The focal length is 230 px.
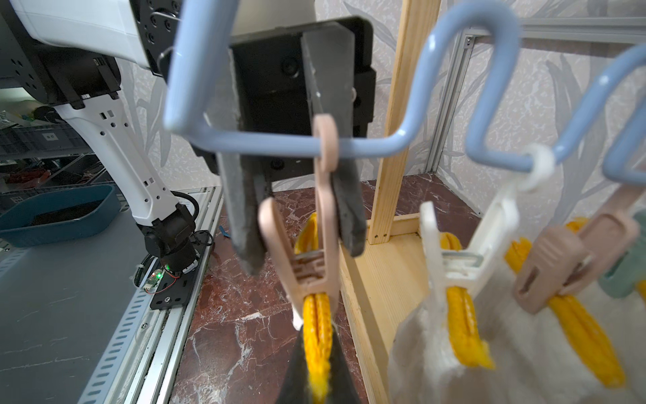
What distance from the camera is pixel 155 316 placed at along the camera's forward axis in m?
0.430

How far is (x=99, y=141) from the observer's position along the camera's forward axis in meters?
0.322

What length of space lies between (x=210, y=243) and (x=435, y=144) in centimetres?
75.2

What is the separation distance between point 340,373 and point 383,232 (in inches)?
18.90

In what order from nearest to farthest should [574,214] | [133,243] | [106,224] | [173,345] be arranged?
[173,345] < [574,214] < [133,243] < [106,224]

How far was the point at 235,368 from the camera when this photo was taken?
363mm

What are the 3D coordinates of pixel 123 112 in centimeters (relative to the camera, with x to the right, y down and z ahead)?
(-28.7, -12.6, 34.0)

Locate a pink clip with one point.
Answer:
[314,273]

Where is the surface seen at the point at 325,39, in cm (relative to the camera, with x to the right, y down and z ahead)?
(0.4, -6.1, 9.1)

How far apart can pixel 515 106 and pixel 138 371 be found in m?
0.887

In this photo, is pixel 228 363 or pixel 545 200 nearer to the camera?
pixel 228 363

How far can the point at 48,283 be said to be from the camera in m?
0.497

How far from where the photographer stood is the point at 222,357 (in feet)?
1.236

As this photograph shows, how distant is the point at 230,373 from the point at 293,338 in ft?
0.354

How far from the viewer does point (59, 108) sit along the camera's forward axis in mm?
295

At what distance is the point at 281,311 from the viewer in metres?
0.433

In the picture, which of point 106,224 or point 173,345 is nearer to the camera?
point 173,345

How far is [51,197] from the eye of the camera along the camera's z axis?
25.29 inches
